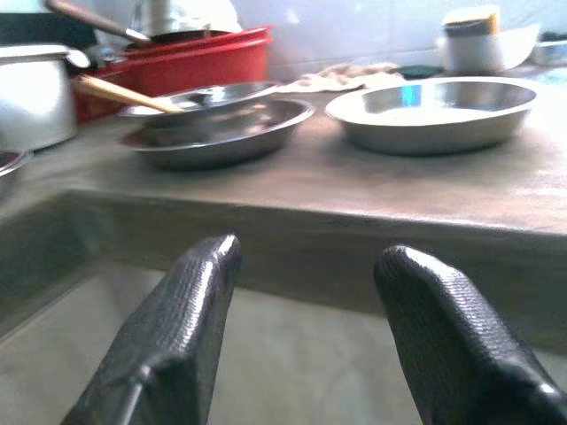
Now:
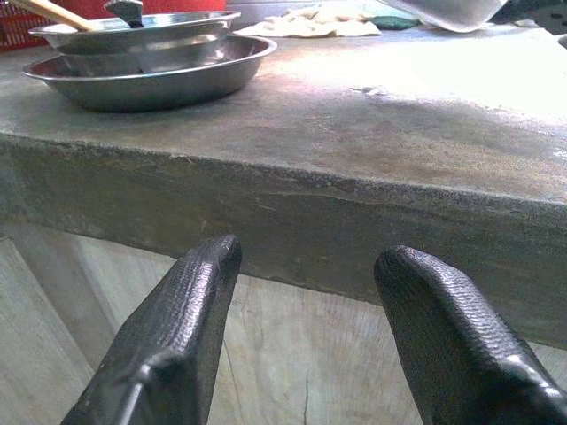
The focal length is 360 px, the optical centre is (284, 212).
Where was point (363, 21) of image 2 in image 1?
[391, 72]
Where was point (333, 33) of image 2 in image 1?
[362, 86]
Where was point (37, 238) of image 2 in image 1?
[120, 276]
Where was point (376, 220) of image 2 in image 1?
hidden
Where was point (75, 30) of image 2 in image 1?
[155, 112]
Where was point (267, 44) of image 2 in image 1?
[304, 107]
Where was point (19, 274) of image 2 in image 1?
[104, 306]
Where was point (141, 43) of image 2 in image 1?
[205, 117]
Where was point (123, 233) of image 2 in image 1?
hidden
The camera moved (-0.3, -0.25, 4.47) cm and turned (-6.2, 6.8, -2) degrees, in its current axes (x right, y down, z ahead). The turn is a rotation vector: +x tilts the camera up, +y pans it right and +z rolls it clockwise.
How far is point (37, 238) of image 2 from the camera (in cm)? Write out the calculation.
Same point in image 1: (120, 276)
Lens distortion: small
Without the rotation = (120, 276) rotated by (6.2, -6.8, 2) degrees = (66, 232)
Shift in x = 66 - 37 = 29 px
Pixels from centre = 66 - 284 = -218 px
Depth = (focal length * move right - pixels from centre * move ahead) / shift = (360 * (-0.3) - (-218) * 4.47) / 29 = (-108 - (-974.46)) / 29 = 866.46 / 29 = 29.9 cm
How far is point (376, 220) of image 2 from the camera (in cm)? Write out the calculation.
Same point in image 1: hidden, so can't triangulate
Depth: about 15.9 cm
